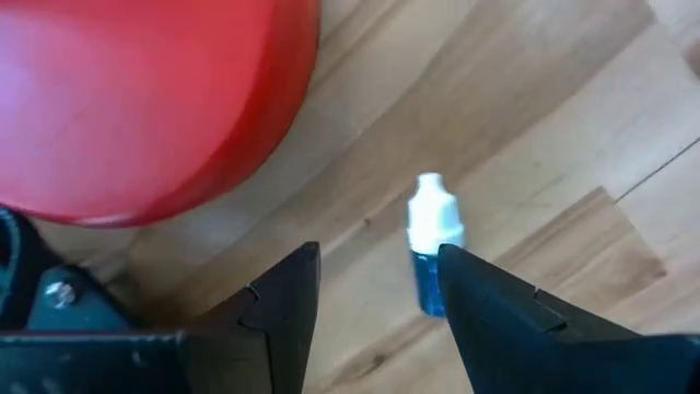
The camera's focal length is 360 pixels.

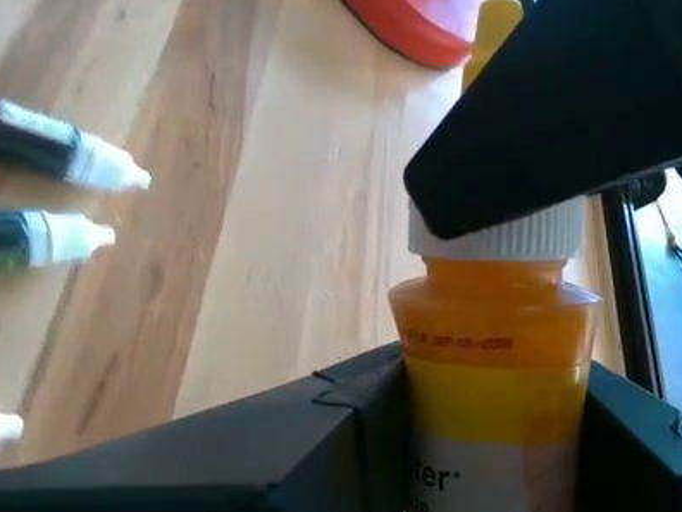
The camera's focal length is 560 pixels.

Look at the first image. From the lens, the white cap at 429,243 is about 12.8 centimeters away.
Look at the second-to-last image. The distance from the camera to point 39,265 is 12.7 centimeters.
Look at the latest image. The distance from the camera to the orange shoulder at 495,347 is 7.6 centimeters.
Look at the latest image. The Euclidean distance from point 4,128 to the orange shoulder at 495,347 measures 17.6 centimeters.
